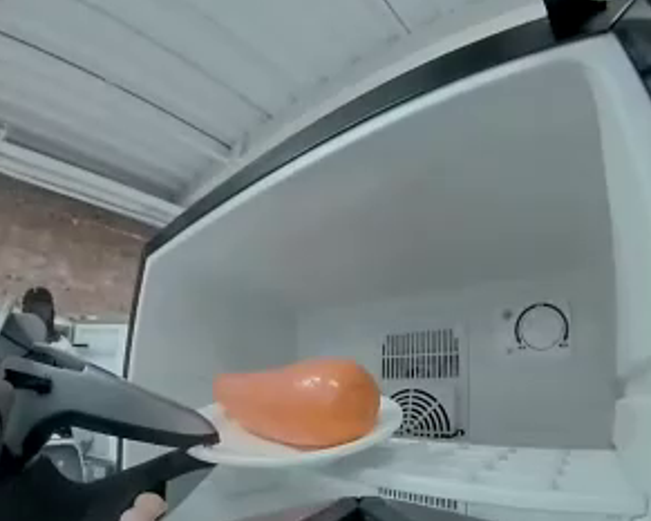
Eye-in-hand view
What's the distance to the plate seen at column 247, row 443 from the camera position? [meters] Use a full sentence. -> The z-distance from the camera to the plate seen at column 247, row 443 is 0.168 m.
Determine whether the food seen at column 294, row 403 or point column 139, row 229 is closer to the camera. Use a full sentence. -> Looking at the food seen at column 294, row 403 and point column 139, row 229, the camera sits closer to the food seen at column 294, row 403.
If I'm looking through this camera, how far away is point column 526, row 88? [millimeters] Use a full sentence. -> In this image, the depth of point column 526, row 88 is roughly 121 mm.
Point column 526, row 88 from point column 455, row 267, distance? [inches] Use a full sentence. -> Measured point to point, point column 526, row 88 and point column 455, row 267 are 6.7 in apart.
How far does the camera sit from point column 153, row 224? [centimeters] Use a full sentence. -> The camera is separated from point column 153, row 224 by 284.4 cm.
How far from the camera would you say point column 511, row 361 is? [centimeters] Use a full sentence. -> Point column 511, row 361 lies at roughly 25.1 cm from the camera.
